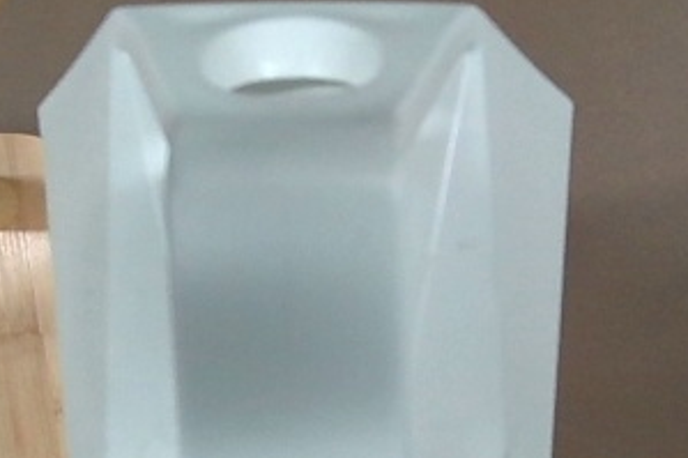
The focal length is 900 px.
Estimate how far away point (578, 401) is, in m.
0.43
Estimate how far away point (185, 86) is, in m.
0.09
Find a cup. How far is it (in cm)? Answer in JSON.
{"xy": [309, 387], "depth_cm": 8.8}
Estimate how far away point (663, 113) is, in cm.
42.4
